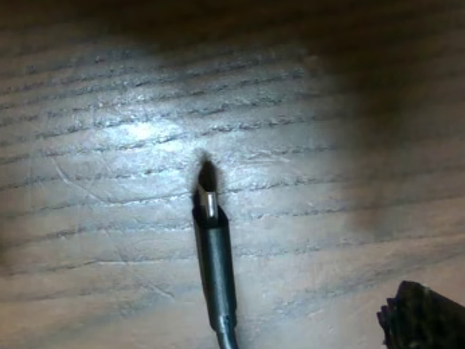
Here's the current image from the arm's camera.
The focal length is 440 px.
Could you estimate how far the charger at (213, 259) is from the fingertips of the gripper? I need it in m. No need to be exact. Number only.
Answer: 0.02
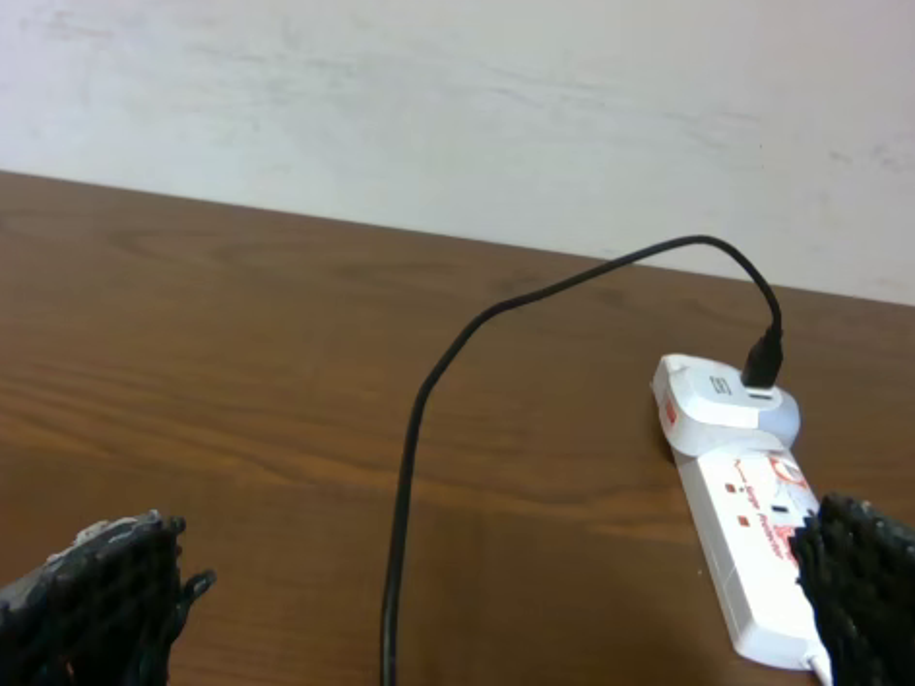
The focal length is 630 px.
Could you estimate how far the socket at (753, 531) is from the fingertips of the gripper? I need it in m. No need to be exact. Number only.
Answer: 0.25
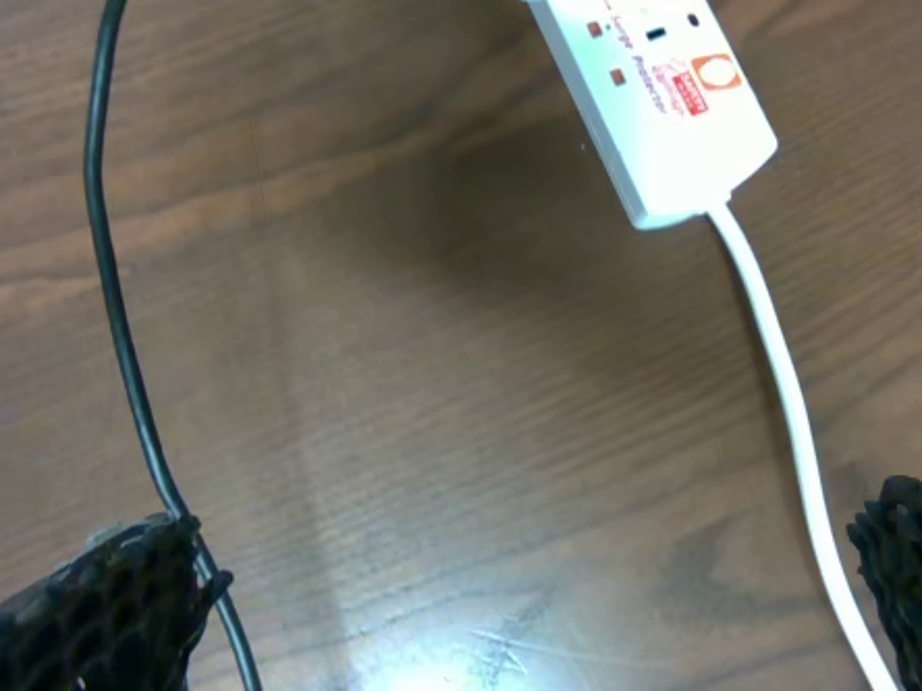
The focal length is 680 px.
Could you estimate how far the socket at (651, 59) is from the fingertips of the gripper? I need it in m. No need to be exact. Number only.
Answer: 0.23
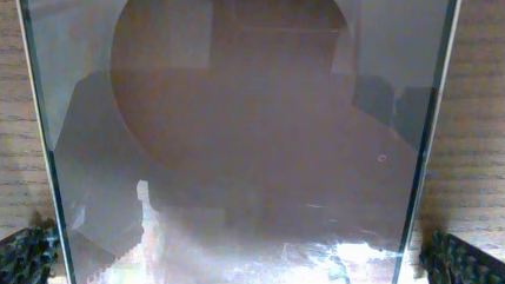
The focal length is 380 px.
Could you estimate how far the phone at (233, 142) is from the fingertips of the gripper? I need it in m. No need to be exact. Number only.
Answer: 0.03
